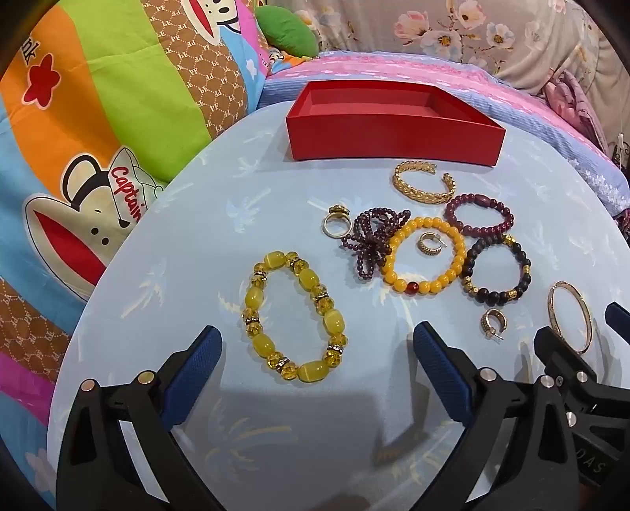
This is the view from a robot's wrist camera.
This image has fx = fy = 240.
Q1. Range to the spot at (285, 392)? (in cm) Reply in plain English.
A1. The spot at (285, 392) appears at a camera distance of 10.5 centimetres.

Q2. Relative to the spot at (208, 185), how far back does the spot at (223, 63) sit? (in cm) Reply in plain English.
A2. The range offset of the spot at (223, 63) beyond the spot at (208, 185) is 7.8 centimetres.

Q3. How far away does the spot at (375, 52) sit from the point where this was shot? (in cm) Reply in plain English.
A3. In this image, the depth of the spot at (375, 52) is roughly 86.7 centimetres.

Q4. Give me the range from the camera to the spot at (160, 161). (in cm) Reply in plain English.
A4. In camera coordinates, the spot at (160, 161) has a depth of 25.7 centimetres.

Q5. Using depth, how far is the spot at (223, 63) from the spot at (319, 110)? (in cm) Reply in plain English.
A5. A straight line from the spot at (223, 63) to the spot at (319, 110) would be 20.3 centimetres long.

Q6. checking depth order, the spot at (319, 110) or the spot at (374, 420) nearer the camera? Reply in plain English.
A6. In the comparison between the spot at (319, 110) and the spot at (374, 420), the closer to the camera is the spot at (374, 420).

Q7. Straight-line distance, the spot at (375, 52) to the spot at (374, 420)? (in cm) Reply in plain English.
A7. The straight-line distance between the spot at (375, 52) and the spot at (374, 420) is 137.3 centimetres.

